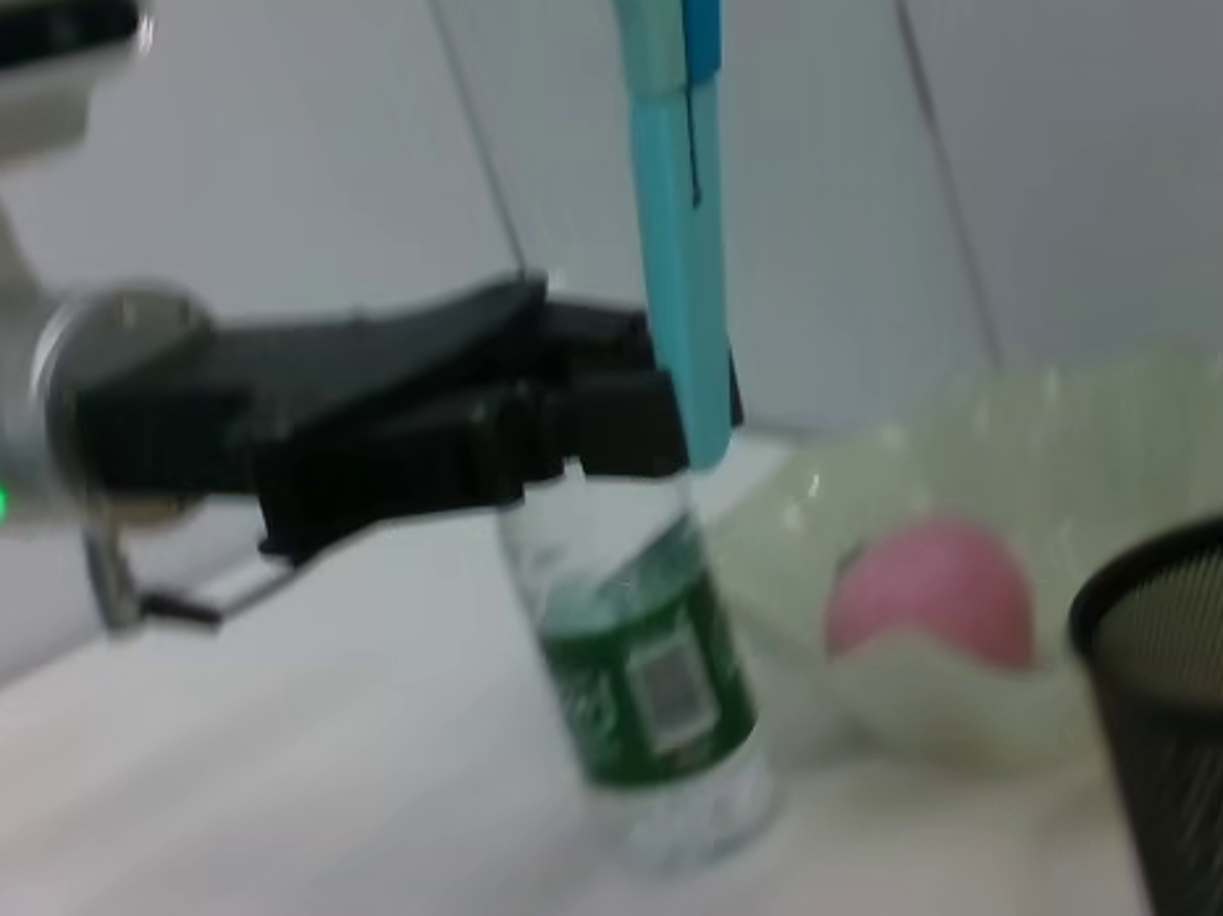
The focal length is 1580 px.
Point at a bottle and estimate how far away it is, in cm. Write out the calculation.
Position in the image: (607, 560)
Endpoints: (557, 695), (730, 641)
Apparent span = √((730 − 557)² + (695 − 641)²) = 181 px
Real span ≈ 5.4 cm
Distance from the camera = focal length × real span ÷ apparent span = 1580 × 5.4 ÷ 181 = 47.1 cm
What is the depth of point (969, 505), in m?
0.610
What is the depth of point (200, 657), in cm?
80.2
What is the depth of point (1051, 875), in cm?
42.9
